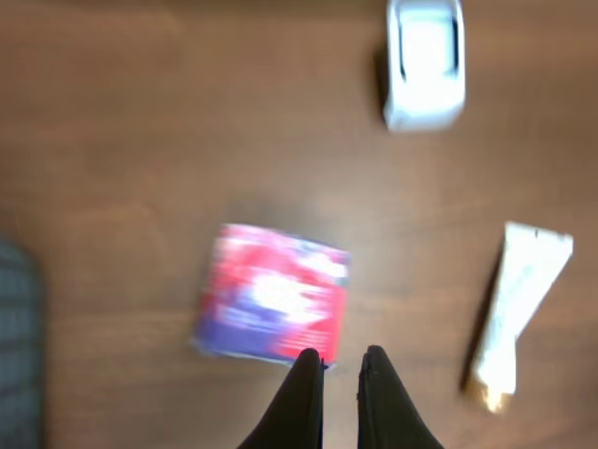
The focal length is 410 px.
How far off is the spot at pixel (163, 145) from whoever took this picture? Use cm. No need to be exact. 49
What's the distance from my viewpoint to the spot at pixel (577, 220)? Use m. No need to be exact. 0.50
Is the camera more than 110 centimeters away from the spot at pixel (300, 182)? Nope.
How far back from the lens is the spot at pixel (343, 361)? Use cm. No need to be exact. 45
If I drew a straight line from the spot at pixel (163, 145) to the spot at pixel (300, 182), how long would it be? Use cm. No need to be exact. 17
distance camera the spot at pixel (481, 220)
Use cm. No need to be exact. 49
